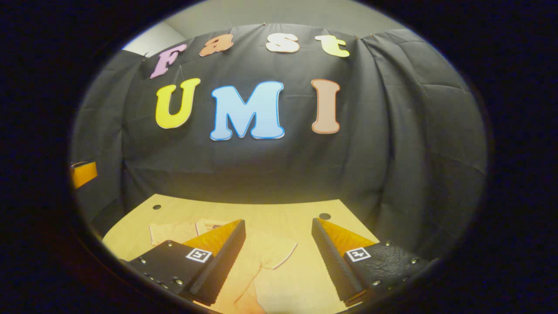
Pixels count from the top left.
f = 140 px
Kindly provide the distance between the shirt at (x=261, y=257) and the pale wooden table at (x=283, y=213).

Approx. 27.7 cm.

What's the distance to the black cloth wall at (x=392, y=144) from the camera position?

Approx. 55.6 cm.

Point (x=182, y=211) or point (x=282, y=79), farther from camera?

Point (x=282, y=79).

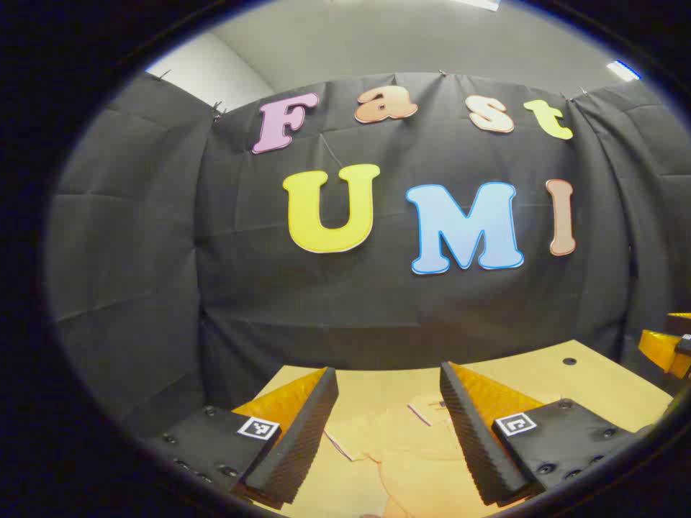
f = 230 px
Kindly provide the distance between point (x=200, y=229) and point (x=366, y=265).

Approx. 83.6 cm.

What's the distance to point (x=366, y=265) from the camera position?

Approx. 81.7 cm.

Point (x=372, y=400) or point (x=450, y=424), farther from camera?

Point (x=372, y=400).

